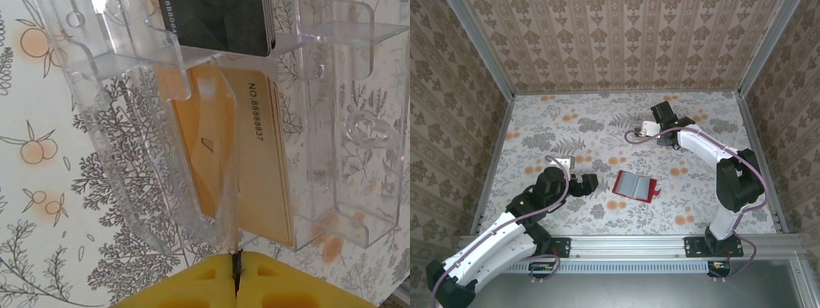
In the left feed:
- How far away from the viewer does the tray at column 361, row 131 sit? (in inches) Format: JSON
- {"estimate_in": 12.2}
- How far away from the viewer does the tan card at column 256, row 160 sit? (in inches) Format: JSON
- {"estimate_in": 5.9}
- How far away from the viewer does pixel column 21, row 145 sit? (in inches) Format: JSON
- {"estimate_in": 6.6}
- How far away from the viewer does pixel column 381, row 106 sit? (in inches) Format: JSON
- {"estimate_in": 12.4}
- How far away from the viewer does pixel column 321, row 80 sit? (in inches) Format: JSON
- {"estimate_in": 10.1}
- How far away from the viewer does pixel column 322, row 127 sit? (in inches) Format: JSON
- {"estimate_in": 10.9}
